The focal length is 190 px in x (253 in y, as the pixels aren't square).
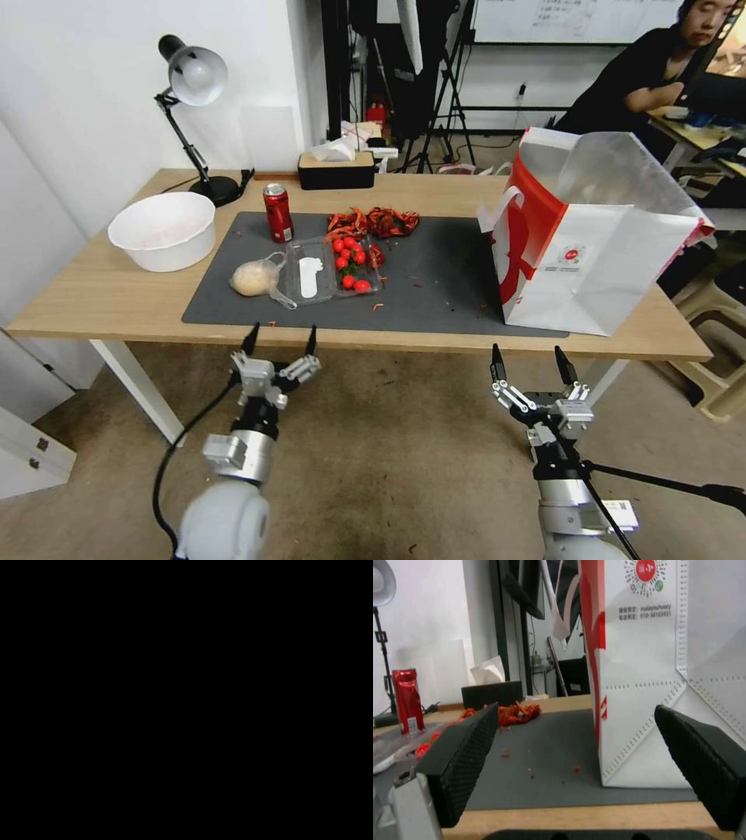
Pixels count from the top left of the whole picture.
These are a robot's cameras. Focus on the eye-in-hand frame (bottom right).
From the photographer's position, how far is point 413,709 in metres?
0.531

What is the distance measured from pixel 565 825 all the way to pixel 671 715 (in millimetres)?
160

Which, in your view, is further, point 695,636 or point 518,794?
point 518,794

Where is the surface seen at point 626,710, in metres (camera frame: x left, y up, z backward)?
(-0.082, -0.010, -0.232)

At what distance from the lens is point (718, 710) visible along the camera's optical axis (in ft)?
0.713

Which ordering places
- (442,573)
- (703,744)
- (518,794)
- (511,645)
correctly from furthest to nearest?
(511,645) > (442,573) > (518,794) > (703,744)

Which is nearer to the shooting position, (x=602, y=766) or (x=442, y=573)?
(x=602, y=766)

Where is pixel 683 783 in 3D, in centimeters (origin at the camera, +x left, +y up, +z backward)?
(-15.7, -7.9, -23.7)

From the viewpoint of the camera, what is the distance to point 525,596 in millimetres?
1093

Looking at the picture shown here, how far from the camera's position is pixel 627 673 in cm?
22.7

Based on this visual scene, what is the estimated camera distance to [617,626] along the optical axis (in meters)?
0.221

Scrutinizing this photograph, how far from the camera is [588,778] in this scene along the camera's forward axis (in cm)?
28.6

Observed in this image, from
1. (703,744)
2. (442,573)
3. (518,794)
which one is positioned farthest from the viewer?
(442,573)

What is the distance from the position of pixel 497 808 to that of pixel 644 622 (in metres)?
0.255

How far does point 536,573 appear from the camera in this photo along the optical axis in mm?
1373

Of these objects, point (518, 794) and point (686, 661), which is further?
point (518, 794)

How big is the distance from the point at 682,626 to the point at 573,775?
21.2cm

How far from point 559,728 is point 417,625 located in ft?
2.658

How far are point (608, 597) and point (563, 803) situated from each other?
7.88 inches

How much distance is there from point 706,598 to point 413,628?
1.080 meters

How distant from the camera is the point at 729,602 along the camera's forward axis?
20.0 cm

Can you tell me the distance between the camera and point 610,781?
0.252 m

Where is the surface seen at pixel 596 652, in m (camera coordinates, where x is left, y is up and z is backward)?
(-0.046, 0.045, -0.237)
